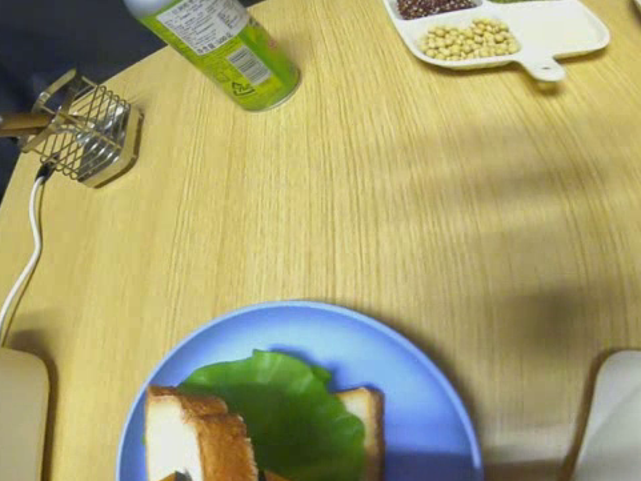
<question>Compared to the leafy greens at (284, 419), how much farther from the lens is the table at (417, 192)? In centimeters, please.</question>
<answer>6.3 cm</answer>
<question>Along the optical axis, what's the offset from the blue plate at (437, 432) to pixel (115, 224)? In centimeters, please.</question>
<answer>20.0 cm</answer>
<question>how far away is the green-and-silver bottle at (211, 32) from the camera in this shot
In centimeters, please.</question>
<answer>26.6 cm</answer>
<question>Give me the range from the camera to pixel (345, 257). In centimeters, please.</question>
<answer>25.2 cm</answer>
<question>Depth difference? pixel (108, 333) vs. pixel (391, 212). In centimeters, please.</question>
<answer>5.4 cm</answer>
<question>Find the depth of pixel (187, 308). In centimeters, please.</question>
<answer>28.4 cm</answer>
